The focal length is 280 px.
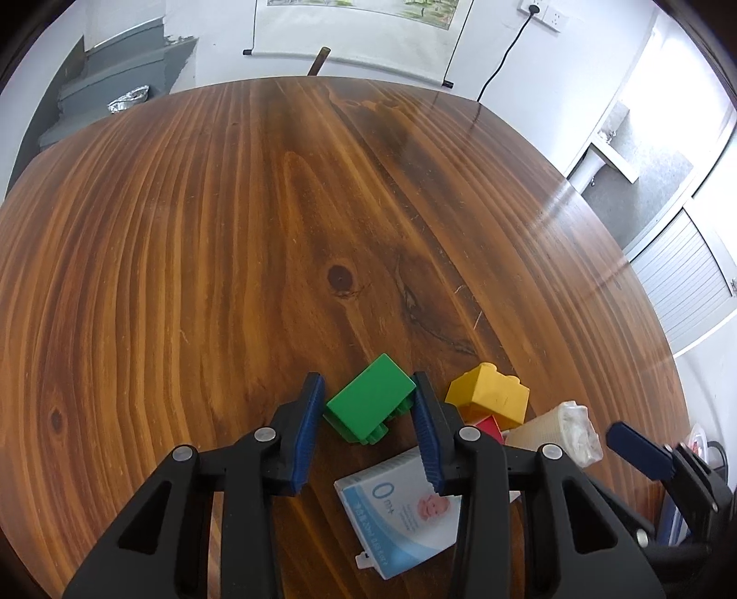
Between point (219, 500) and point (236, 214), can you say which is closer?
point (219, 500)

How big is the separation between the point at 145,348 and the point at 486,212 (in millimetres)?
277

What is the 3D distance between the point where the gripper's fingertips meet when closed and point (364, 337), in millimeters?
26

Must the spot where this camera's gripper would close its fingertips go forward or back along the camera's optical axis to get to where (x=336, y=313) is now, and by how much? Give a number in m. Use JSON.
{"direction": "forward", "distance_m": 0.021}

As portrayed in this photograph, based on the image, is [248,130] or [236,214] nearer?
[236,214]

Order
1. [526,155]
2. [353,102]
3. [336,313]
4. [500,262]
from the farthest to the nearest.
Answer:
[526,155]
[353,102]
[500,262]
[336,313]

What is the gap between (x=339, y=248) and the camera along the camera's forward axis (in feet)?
0.571

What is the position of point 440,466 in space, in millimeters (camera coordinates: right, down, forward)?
(22, 44, 68)

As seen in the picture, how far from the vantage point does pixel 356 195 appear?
8.00 inches

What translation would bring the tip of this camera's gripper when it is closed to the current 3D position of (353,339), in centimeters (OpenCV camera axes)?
(-0.5, -1.8, 1.6)

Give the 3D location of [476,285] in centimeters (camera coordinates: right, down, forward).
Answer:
(7.7, -1.5, 18.3)

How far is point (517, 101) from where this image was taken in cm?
72.0

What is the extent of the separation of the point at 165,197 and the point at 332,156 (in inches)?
5.83

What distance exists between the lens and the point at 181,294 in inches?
5.39

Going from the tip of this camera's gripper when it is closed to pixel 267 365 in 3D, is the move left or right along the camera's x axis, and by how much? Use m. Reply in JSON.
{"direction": "left", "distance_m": 0.046}

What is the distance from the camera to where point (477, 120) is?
1.273 ft

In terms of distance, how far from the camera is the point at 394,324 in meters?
0.155

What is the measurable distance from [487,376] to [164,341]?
0.161 m

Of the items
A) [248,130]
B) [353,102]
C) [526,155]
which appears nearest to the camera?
[248,130]

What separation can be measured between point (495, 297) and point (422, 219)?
0.079 meters

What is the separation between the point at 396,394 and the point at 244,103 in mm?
375

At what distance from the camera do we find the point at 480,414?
112mm

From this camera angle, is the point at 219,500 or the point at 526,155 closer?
the point at 219,500

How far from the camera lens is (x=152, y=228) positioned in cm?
15.4

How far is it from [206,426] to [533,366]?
0.193 metres

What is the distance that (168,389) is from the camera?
0.112m

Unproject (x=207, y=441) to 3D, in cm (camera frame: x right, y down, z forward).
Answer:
(-7.2, 6.1, 10.5)
